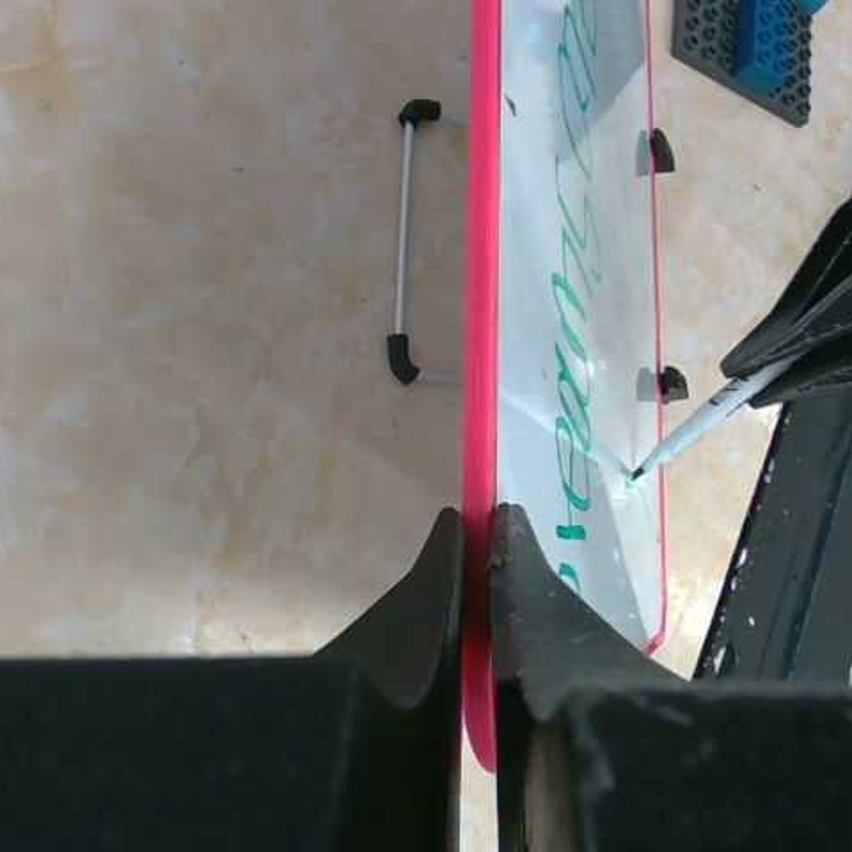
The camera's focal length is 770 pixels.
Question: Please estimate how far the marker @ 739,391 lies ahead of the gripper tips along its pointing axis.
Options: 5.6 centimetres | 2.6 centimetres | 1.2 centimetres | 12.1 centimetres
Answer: 12.1 centimetres

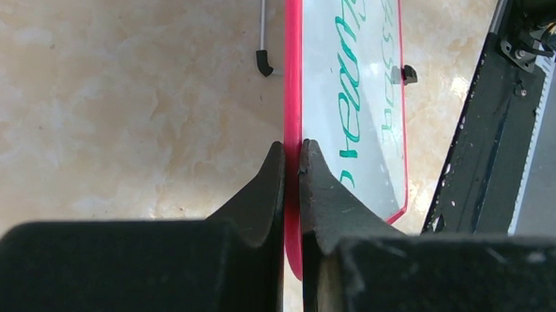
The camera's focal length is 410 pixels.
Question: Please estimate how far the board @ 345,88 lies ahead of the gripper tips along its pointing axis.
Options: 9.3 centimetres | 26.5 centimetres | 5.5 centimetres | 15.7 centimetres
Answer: 5.5 centimetres

